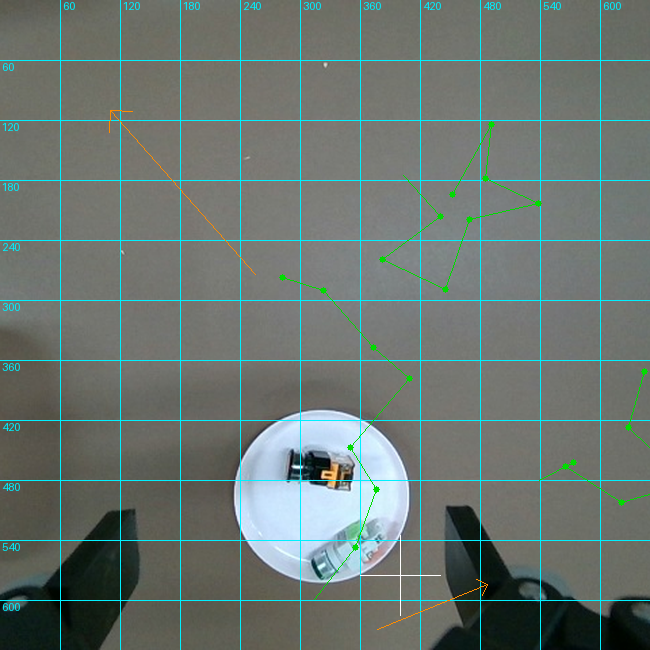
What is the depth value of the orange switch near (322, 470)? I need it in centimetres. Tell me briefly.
Somewhere near 52.7cm.
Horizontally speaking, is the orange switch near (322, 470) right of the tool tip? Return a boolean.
True
